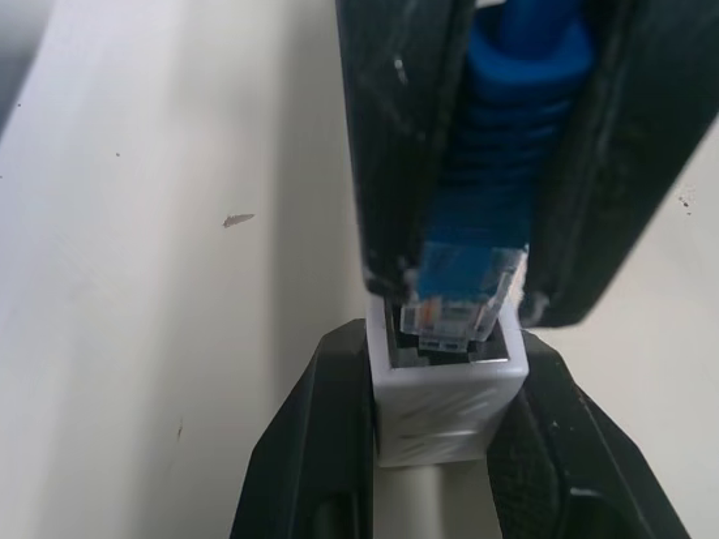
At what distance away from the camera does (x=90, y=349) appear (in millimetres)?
105

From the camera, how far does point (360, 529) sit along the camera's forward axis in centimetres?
6.0

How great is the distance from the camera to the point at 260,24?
0.161m

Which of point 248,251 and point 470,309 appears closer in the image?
point 470,309

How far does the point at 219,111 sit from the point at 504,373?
0.110 m

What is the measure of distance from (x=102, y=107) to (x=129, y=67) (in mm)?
17

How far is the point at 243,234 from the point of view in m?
0.120

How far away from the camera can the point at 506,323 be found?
0.231ft

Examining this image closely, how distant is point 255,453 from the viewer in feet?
0.209

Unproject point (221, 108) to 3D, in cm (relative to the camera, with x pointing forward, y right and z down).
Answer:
(14.2, -3.7, -4.3)

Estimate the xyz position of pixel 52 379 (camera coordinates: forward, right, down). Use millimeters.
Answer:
(101, -60, 21)

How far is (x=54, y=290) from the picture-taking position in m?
0.112

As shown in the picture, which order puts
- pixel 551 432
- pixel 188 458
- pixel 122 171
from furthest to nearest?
pixel 122 171 → pixel 188 458 → pixel 551 432

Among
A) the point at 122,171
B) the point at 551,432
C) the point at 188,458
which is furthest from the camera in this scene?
the point at 122,171

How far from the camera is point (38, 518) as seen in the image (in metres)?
0.088

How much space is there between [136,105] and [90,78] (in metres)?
0.018

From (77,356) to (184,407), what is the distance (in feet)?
0.082

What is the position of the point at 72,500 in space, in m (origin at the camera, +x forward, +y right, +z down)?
(0.090, -0.050, 0.040)

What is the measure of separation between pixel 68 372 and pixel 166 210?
4.2 cm

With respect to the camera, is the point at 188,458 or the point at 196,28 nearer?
the point at 188,458

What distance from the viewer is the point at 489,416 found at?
2.94 inches

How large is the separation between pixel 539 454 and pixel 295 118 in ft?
0.358

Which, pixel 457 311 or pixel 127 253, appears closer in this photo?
pixel 457 311
